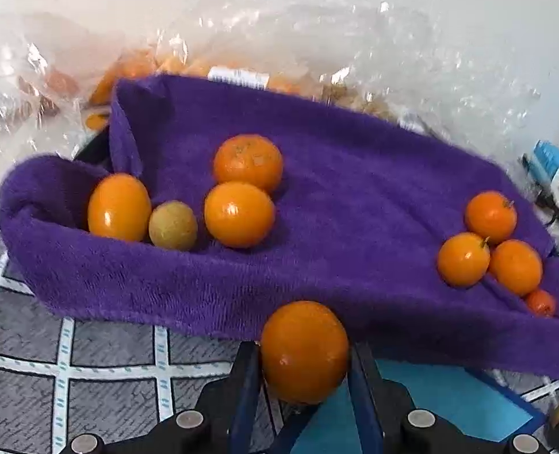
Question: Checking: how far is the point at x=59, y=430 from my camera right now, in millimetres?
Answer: approximately 94 mm

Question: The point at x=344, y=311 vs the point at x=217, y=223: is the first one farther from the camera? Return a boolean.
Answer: false

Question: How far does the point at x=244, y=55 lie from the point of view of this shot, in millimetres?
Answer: approximately 324 mm

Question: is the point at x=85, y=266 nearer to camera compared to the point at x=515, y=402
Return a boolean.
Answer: true

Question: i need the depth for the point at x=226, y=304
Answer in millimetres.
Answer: approximately 127 mm

